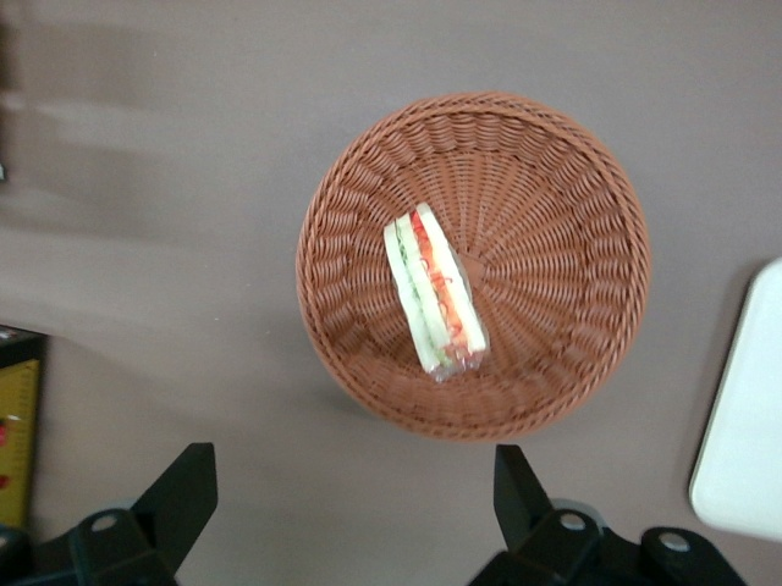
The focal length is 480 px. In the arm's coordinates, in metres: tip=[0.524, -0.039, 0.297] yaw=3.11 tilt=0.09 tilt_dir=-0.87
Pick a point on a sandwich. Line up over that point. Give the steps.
Sandwich: at (435, 293)
Spot straight below the gripper: (398, 324)
Gap right in the image ≈ 0.032 m
Gap up in the image ≈ 0.036 m
Image right, in the arm's axes = (cos(yaw), sin(yaw)) = (cos(3.11), sin(3.11)) = (-1.000, 0.032)
Image up, in the arm's axes = (-sin(yaw), cos(yaw)) = (-0.032, -1.000)
Move = gap right * image right + gap up * image up = 0.032 * (-1.000, 0.032) + 0.036 * (-0.032, -1.000) = (-0.033, -0.035) m
Target = tip + move = (0.524, -0.039) + (-0.033, -0.035) = (0.491, -0.074) m
Distance to move = sqrt((-0.033)^2 + (-0.035)^2) = 0.048 m
Lined up before moving (within 0.02 m)? 0.048 >= 0.02, so no
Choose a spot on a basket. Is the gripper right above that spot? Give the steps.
Basket: at (576, 209)
Spot straight below the gripper: (398, 324)
Gap right in the image ≈ 0.160 m
Gap up in the image ≈ 0.104 m
Image right, in the arm's axes = (cos(yaw), sin(yaw)) = (cos(3.11), sin(3.11)) = (-1.000, 0.032)
Image up, in the arm's axes = (-sin(yaw), cos(yaw)) = (-0.032, -1.000)
Move = gap right * image right + gap up * image up = 0.160 * (-1.000, 0.032) + 0.104 * (-0.032, -1.000) = (-0.163, -0.099) m
Target = tip + move = (0.524, -0.039) + (-0.163, -0.099) = (0.361, -0.138) m
Distance to move = sqrt((-0.163)^2 + (-0.099)^2) = 0.191 m
Lined up (within 0.02 m)? 0.191 >= 0.02, so no
